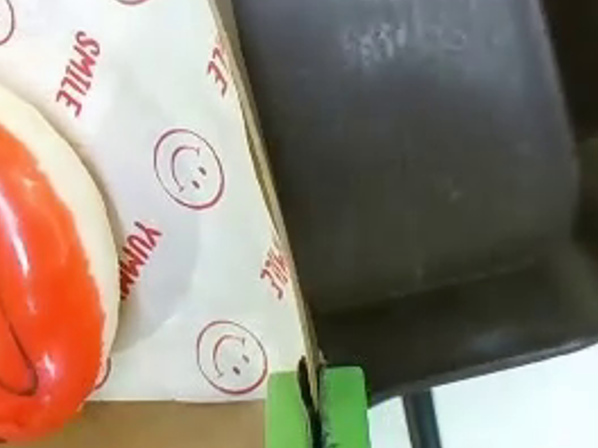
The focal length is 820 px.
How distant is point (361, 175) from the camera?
0.26 meters

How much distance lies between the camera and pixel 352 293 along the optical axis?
10.52 inches

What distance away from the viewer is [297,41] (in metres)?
0.25

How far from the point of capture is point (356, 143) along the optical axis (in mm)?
257

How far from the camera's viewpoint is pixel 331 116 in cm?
25.6

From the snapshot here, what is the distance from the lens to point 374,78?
25.2 cm

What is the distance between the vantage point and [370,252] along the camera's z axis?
0.26 meters

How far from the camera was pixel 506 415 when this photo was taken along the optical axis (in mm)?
471

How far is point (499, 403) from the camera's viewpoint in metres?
0.47
